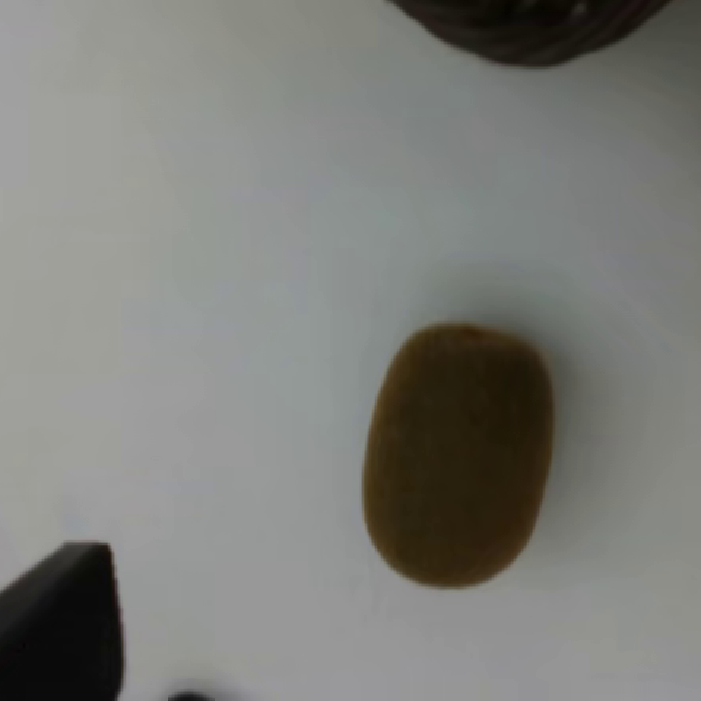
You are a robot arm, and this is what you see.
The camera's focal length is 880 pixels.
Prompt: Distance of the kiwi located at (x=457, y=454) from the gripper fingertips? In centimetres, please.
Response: 12.3 centimetres

